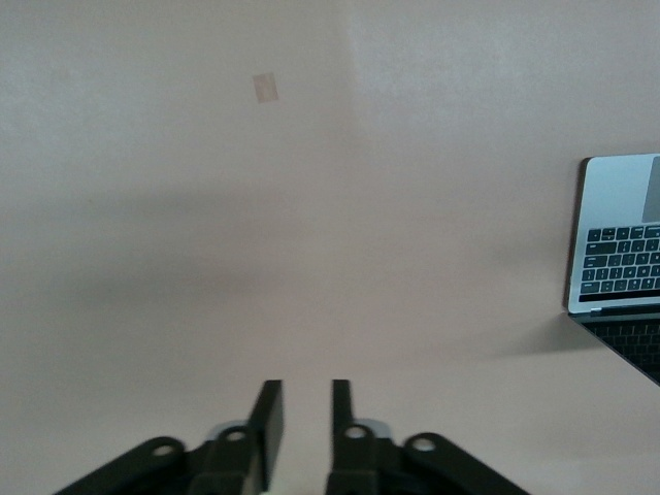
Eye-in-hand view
Q1. Measure the straight-line distance from the surface at (432, 233) to the surface at (224, 90). A rough figure will do.
A1. ~12 inches.

Q2. Measure the straight-line distance from the surface at (309, 152) to the surface at (220, 327). A rough figure will do.
A2. ~10 inches.

Q3. Measure the straight-line distance from the surface at (463, 174) to the surface at (316, 201). A rough figure will do.
A3. ~7 inches.

Q4. How much farther from the viewer is the surface at (553, 457) than the surface at (463, 174)? A rough figure will do.
A4. ~6 inches.

